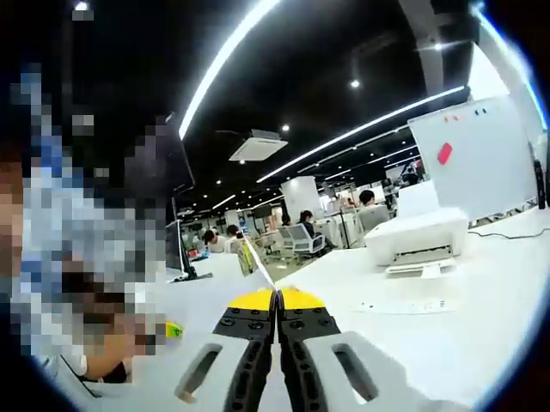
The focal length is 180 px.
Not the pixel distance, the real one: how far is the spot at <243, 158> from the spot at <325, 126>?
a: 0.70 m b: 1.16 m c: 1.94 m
c

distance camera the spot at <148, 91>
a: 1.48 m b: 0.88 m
a

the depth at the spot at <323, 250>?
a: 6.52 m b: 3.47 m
b

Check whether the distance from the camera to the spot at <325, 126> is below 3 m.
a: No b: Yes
a

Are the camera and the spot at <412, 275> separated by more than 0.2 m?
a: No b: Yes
b

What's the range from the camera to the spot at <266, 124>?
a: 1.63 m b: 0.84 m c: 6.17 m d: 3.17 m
d

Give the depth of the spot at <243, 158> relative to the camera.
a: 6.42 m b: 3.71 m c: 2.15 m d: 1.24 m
b

